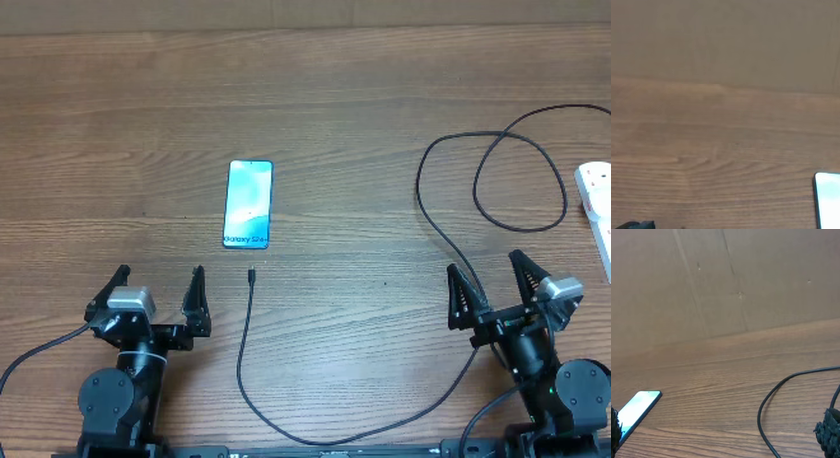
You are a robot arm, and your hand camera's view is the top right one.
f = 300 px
Query: How far from the point at x=746, y=211 is the brown cardboard wall @ x=794, y=21?
(A) 25.4 cm
(B) 57.3 cm
(C) 38.1 cm
Result: C
Query: Can you tell how far the brown cardboard wall @ x=794, y=21 is from the camera?
(A) 55.9 cm
(B) 88.5 cm
Result: A
Query: Range to the point at x=704, y=122?
(A) 90.7 cm
(B) 49.0 cm
(C) 26.5 cm
(D) 168.0 cm
Result: B
